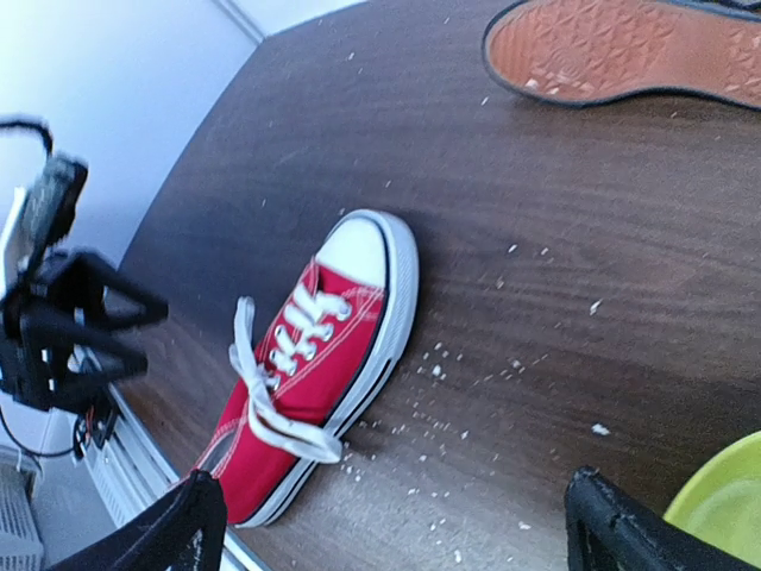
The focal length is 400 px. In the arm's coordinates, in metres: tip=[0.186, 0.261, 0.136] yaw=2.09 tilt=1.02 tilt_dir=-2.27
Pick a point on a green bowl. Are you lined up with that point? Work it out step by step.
Green bowl: at (706, 506)
Going straight down, the gripper lands at: (513, 488)
Gap right in the image ≈ 0.096 m
Gap up in the image ≈ -0.026 m
Image right, in the arm's axes = (cos(yaw), sin(yaw)) = (cos(2.09), sin(2.09)) = (-0.496, 0.868)
Image up, in the arm's axes = (-sin(yaw), cos(yaw)) = (-0.868, -0.496)
Move = gap right * image right + gap up * image up = 0.096 * (-0.496, 0.868) + (-0.026) * (-0.868, -0.496) = (-0.025, 0.096) m
Goal = tip + move = (0.186, 0.261) + (-0.025, 0.096) = (0.161, 0.357) m
Distance to move = sqrt((-0.025)^2 + 0.096^2) = 0.099 m
Lined up (within 0.02 m)? 0.099 >= 0.02, so no
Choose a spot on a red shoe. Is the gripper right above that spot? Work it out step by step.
Red shoe: at (328, 351)
Going straight down, the gripper lands at: (513, 488)
Gap right in the image ≈ -0.089 m
Gap up in the image ≈ 0.083 m
Image right, in the arm's axes = (cos(yaw), sin(yaw)) = (cos(2.09), sin(2.09)) = (-0.496, 0.868)
Image up, in the arm's axes = (-sin(yaw), cos(yaw)) = (-0.868, -0.496)
Move = gap right * image right + gap up * image up = -0.089 * (-0.496, 0.868) + 0.083 * (-0.868, -0.496) = (-0.028, -0.118) m
Goal = tip + move = (0.186, 0.261) + (-0.028, -0.118) = (0.158, 0.143) m
Distance to move = sqrt((-0.028)^2 + (-0.118)^2) = 0.121 m
Lined up (within 0.02 m)? 0.121 >= 0.02, so no
